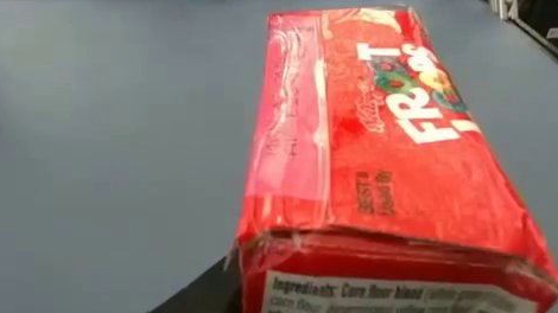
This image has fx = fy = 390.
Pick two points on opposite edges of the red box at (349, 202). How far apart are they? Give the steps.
Actual size ≈ 4.2 cm
Opposite edges: (243, 203), (521, 201)
Apparent size = sqrt((521 - 243)^2 + (203 - 201)^2) = 278 px
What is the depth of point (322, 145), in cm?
6.5
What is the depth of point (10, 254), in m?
0.193
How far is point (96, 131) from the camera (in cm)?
26.2
